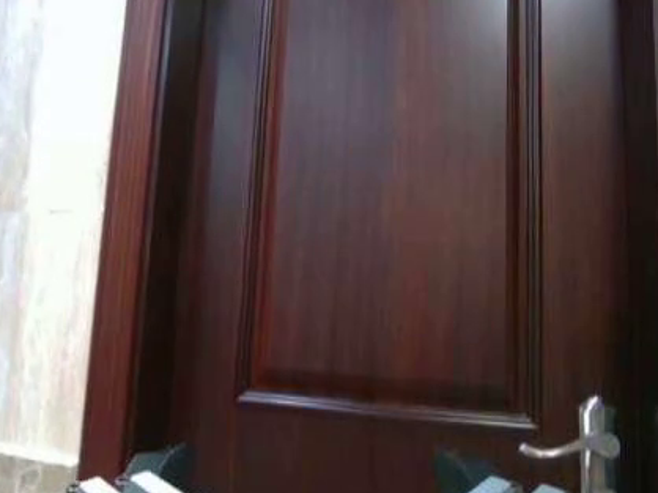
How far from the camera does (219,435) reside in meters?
0.79

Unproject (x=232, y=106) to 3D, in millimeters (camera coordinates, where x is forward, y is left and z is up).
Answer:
(901, 172, 184)

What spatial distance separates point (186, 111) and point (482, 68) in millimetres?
489

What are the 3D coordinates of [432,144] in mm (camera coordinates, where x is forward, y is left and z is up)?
(831, -160, 119)

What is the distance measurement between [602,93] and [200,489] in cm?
75.6

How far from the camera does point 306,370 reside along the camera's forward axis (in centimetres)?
79.2

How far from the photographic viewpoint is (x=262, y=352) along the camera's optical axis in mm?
809

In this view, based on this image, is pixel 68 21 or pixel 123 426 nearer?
pixel 123 426

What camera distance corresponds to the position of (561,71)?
820mm

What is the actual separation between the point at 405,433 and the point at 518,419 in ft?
0.51

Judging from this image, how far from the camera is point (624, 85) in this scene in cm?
79.4

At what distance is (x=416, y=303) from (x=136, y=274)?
42.4 centimetres

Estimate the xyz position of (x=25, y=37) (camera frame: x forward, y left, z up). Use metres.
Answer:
(0.900, 0.551, 0.286)

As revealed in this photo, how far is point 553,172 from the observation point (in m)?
0.79

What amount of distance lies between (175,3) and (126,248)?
1.069ft

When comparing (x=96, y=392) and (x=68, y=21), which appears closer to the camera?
(x=96, y=392)

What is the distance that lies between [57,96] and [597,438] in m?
0.92

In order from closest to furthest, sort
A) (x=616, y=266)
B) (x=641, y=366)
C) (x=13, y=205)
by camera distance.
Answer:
(x=641, y=366), (x=616, y=266), (x=13, y=205)

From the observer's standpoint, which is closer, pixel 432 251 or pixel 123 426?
pixel 123 426

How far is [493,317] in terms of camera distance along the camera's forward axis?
2.505 feet

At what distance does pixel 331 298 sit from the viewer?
809mm

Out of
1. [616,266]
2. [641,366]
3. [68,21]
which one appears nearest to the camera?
[641,366]

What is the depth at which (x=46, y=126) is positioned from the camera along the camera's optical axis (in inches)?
33.53
